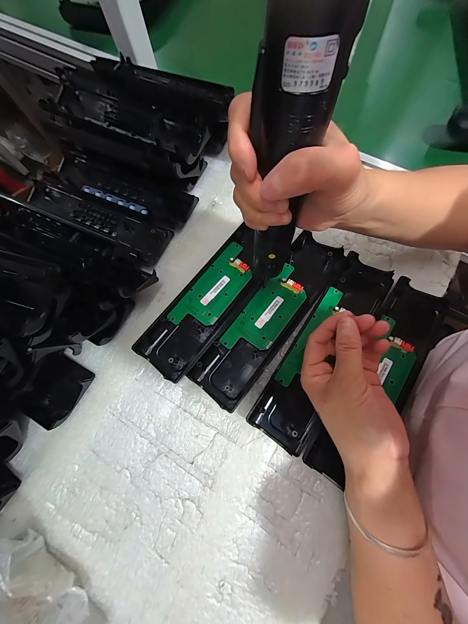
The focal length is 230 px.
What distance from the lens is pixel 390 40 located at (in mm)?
461

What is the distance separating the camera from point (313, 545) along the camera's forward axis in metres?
0.227

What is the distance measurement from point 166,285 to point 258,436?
8.75 inches

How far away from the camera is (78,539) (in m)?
0.236

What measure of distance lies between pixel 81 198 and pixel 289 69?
0.379 m

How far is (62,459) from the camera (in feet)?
0.855

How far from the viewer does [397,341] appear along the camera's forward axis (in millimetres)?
265

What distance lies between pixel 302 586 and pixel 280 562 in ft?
0.085

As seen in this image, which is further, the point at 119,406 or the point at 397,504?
the point at 119,406

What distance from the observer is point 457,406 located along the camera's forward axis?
0.540 feet

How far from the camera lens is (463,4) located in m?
0.499

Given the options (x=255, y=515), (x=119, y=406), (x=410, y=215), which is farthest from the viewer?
(x=119, y=406)

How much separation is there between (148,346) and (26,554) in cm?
21.5

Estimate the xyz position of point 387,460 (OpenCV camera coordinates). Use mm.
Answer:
(112, 108, 166)

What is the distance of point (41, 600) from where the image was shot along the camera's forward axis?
19.6 centimetres

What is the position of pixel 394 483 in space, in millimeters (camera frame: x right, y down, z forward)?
(115, 124, 165)

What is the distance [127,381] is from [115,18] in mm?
500

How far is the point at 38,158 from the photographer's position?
120.6cm

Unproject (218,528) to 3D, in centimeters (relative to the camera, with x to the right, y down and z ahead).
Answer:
(-1.6, 22.1, 23.3)

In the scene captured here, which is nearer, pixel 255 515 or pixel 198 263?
pixel 255 515

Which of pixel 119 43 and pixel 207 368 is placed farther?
pixel 119 43

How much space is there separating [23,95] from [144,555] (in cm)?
127.4

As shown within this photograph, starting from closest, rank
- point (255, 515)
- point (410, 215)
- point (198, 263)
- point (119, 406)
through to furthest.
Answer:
point (410, 215), point (255, 515), point (119, 406), point (198, 263)
